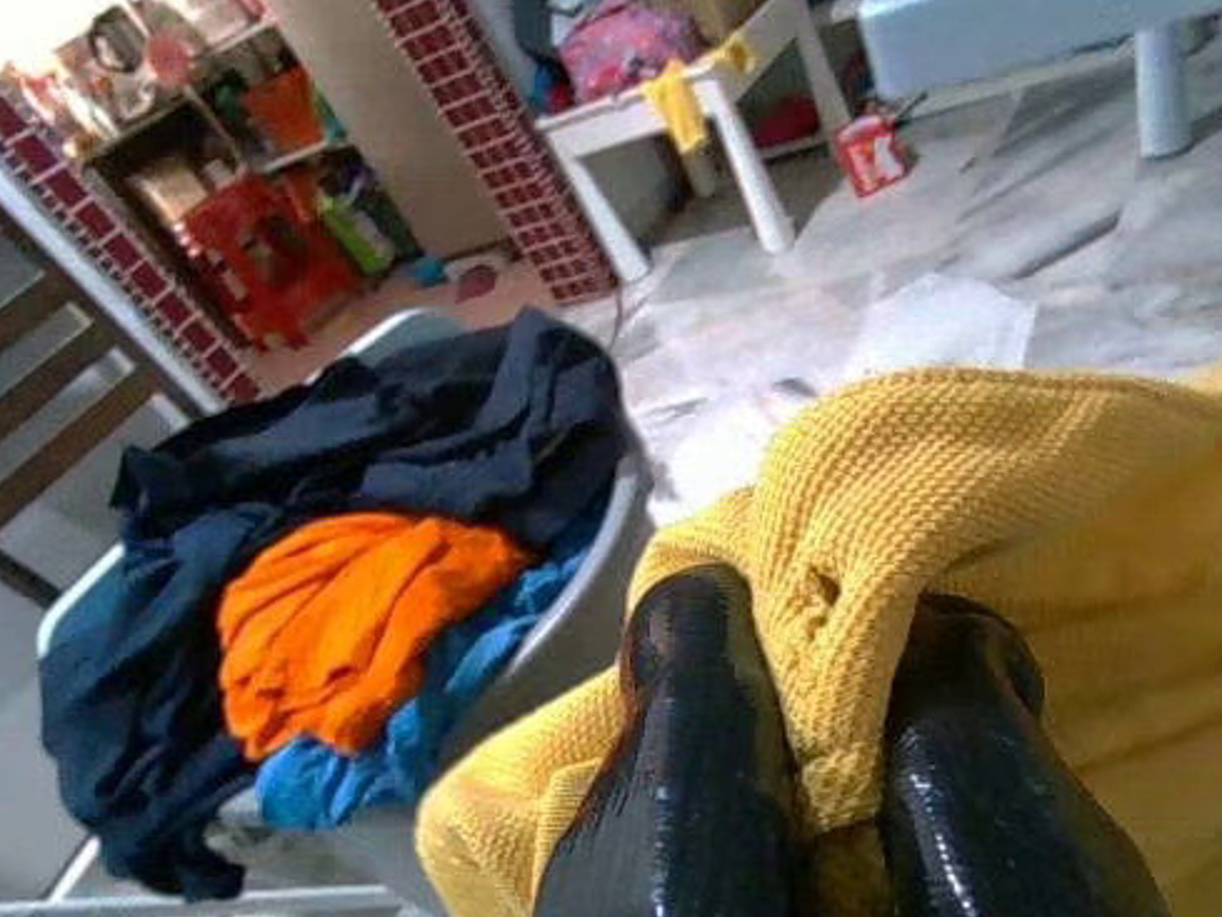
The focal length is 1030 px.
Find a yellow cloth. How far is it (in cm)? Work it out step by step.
Pixel: (331, 618)
Edges: (238, 736), (426, 518)
Apparent size = sqrt((426 - 238)^2 + (736 - 518)^2) = 288 px
True size: about 15.6 cm
Distance from the camera = focal length * true size / apparent size = 1030 * 15.6 / 288 = 55.8 cm
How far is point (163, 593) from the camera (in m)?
0.575
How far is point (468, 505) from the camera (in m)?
0.615
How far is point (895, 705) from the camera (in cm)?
6.8
